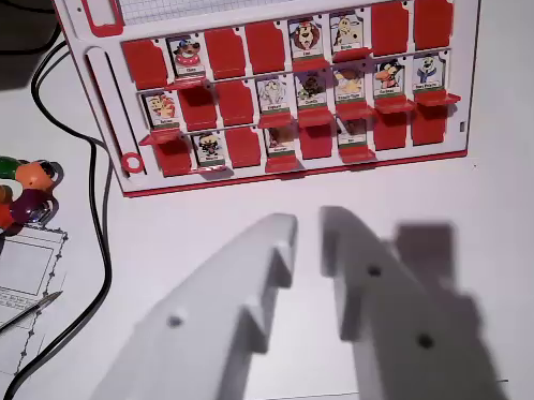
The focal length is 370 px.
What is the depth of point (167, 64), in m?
0.288
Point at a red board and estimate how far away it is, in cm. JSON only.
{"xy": [224, 44], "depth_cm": 28.0}
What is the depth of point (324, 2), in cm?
27.0
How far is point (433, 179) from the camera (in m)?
0.323
